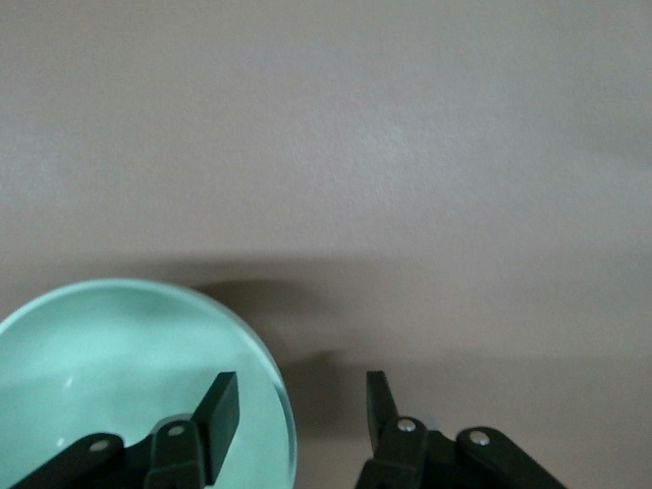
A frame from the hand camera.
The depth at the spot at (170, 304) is 18.7 cm.
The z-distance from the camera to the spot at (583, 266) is 19.8 cm.
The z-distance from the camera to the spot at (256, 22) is 18.8 cm.
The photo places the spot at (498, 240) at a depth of 19.7 cm.
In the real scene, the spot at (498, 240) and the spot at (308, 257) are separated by 9.6 cm, point to point.
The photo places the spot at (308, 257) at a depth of 19.7 cm.
